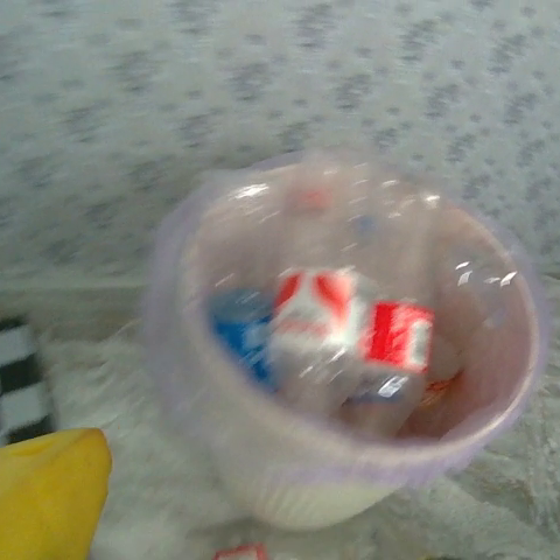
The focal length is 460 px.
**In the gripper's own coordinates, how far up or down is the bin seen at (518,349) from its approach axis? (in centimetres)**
down by 12

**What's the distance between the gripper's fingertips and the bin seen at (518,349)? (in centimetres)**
27

